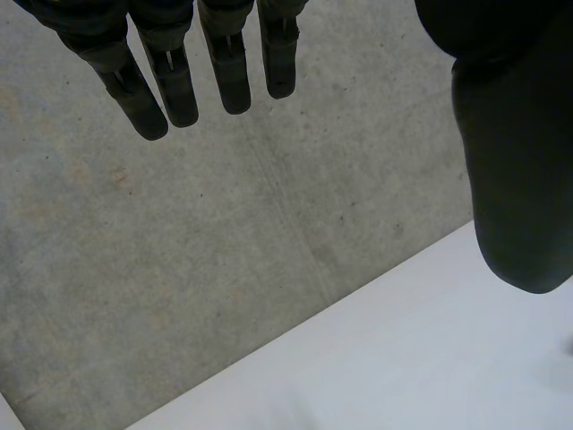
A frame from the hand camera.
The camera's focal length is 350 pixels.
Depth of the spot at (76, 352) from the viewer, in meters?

Looks like 0.604 meters.

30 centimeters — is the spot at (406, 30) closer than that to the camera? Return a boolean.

false

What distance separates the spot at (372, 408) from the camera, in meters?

It's about 0.422 meters away.

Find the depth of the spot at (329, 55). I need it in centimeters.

Roughly 70.9 centimeters.

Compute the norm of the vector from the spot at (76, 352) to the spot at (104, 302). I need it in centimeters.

Just about 9.7 centimeters.

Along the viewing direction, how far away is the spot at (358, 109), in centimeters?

About 73.1 centimeters.

